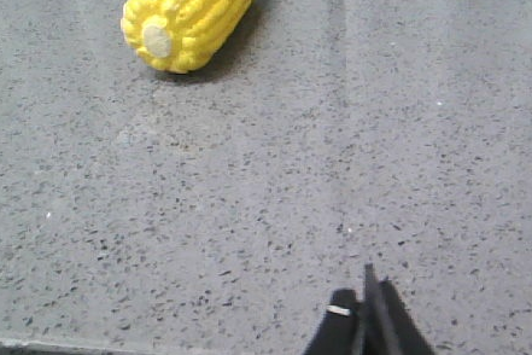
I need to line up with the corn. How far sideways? left by 0.091 m
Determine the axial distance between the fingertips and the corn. approx. 0.210 m
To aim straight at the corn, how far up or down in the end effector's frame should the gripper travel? up by 0.040 m
